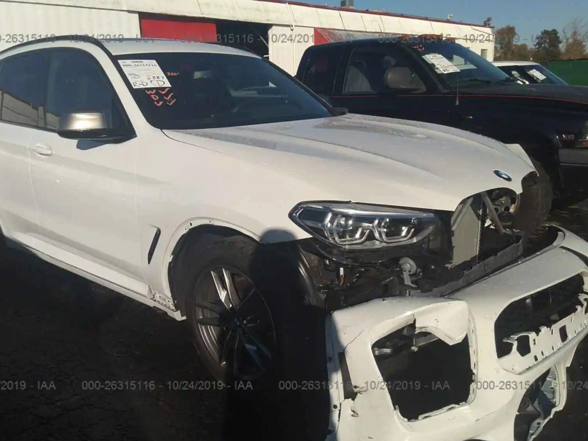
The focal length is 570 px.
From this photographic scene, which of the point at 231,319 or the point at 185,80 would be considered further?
the point at 185,80

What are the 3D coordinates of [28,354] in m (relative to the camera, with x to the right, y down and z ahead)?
(-1.64, 0.83, 3.43)

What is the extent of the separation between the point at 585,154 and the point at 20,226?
4.74 m

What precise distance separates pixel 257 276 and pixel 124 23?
15604 millimetres

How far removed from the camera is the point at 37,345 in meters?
3.55

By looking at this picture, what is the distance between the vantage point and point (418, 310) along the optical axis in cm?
200

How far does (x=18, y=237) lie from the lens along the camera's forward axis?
4197mm

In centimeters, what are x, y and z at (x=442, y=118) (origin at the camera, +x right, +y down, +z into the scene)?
(146, -100, 575)

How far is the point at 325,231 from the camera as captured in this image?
2.26 m

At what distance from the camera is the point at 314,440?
2267 millimetres

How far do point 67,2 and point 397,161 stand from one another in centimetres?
1478

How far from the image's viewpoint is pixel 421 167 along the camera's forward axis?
2549mm

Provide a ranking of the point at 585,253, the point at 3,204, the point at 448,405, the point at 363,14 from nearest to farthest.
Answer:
the point at 448,405, the point at 585,253, the point at 3,204, the point at 363,14

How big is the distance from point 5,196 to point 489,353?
3.59 m

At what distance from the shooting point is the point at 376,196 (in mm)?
2325

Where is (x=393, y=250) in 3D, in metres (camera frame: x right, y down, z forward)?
(0.39, 0.12, 2.30)

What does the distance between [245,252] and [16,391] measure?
163 cm

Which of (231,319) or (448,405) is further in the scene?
(231,319)

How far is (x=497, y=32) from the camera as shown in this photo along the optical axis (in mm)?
54846

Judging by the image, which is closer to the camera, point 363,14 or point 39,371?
point 39,371

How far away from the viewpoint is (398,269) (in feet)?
7.71

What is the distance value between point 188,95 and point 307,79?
151 inches

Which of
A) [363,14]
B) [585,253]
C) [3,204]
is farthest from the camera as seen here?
[363,14]
